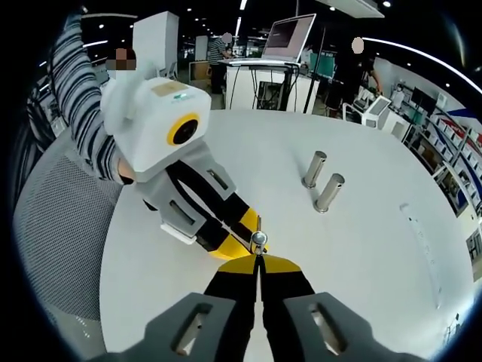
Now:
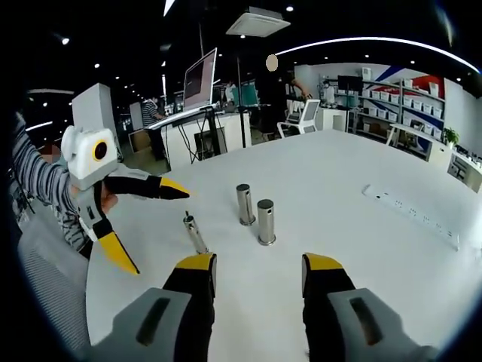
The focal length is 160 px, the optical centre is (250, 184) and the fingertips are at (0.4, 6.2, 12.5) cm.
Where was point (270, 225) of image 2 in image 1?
[332, 197]
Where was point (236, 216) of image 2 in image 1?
[299, 175]
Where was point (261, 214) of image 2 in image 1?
[331, 185]
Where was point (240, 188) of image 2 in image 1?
[318, 154]
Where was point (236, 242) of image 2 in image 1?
[295, 198]
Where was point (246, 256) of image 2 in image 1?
[301, 214]
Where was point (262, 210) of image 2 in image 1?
[334, 182]
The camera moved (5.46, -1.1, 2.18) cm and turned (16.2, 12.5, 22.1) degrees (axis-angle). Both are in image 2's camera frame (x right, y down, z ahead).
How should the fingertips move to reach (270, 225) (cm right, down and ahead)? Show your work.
Match in image 1: (332, 197)
Lens distortion: too large to triangulate
Depth: about 19.4 cm
Right of the camera = (x - centre x) * depth / focal length = (270 - 250) * 19.4 / 160 = 2.4 cm
Down from the camera = (y - centre y) * depth / focal length = (225 - 184) * 19.4 / 160 = 5.0 cm
From the fingertips = (right, down, depth) - fingertips = (2.4, 5.0, 19.4) - (0.4, 6.2, 12.5) = (2.0, -1.2, 6.9) cm
Would closing now pinch that exact spot? no
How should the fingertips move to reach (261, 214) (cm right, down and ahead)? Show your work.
Match in image 1: (331, 185)
Lens distortion: too large to triangulate
Depth: about 18.8 cm
Right of the camera = (x - centre x) * depth / focal length = (261 - 250) * 18.8 / 160 = 1.3 cm
Down from the camera = (y - centre y) * depth / focal length = (214 - 184) * 18.8 / 160 = 3.5 cm
From the fingertips = (right, down, depth) - fingertips = (1.3, 3.5, 18.8) - (0.4, 6.2, 12.5) = (0.9, -2.7, 6.3) cm
Would closing now pinch that exact spot? no
